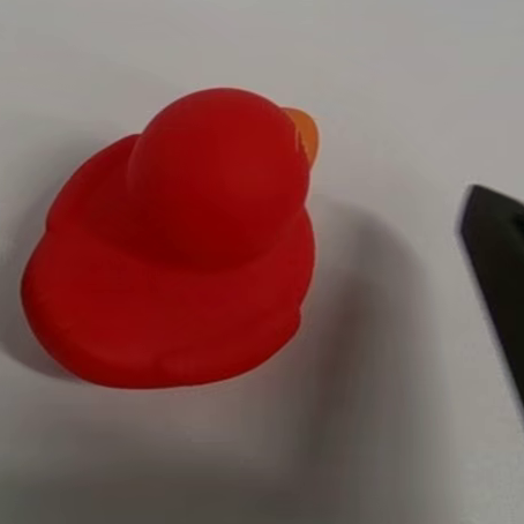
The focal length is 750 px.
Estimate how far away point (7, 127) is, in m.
0.15
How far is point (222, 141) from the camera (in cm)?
10.4
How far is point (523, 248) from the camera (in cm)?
10.1
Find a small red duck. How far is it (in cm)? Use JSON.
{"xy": [167, 276], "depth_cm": 11.8}
